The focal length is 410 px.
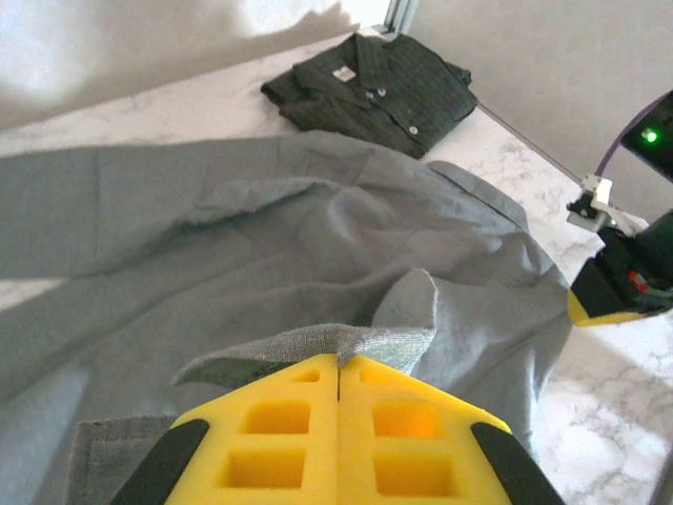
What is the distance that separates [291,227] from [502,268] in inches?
9.73

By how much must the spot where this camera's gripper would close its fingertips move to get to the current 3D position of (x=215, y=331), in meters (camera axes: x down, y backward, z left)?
(0.042, -0.269, 0.107)

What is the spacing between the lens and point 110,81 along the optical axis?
0.509m

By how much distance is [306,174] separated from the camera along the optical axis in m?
0.498

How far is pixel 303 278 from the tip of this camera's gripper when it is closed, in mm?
324

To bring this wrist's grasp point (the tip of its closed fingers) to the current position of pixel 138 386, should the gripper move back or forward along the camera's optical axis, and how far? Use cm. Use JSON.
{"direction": "forward", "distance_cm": 23.1}

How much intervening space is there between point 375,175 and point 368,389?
1.444ft

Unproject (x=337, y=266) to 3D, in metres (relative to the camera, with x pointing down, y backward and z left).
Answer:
(0.016, -0.411, -0.002)

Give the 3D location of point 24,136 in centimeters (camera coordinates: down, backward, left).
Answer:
(-12.8, -45.4, 34.6)

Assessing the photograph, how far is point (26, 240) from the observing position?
0.386 m

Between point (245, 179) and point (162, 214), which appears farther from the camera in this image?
point (245, 179)

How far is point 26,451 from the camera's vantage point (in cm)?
27.7

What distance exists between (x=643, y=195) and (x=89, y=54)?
2.627 feet

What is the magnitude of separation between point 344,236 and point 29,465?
301mm

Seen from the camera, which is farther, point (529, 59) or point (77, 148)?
point (529, 59)

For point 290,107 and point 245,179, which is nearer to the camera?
point 245,179

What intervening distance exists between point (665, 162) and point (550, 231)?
0.751 feet

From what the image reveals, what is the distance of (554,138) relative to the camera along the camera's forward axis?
0.705 m

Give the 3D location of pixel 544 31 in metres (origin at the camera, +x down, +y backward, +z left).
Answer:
(-0.345, -0.640, -0.329)

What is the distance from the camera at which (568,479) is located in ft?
1.199

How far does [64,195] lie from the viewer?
42.0 cm

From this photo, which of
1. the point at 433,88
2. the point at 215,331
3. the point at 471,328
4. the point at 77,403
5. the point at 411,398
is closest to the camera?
the point at 411,398

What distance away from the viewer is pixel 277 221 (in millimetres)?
435

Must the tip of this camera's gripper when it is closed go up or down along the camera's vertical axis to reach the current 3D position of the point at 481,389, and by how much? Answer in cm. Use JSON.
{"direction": "down", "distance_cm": 10.1}

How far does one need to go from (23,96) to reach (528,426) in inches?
24.32

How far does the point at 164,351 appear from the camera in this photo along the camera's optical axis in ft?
1.131

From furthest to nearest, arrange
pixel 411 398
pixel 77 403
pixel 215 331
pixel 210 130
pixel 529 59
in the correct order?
pixel 529 59 > pixel 210 130 > pixel 215 331 > pixel 77 403 > pixel 411 398
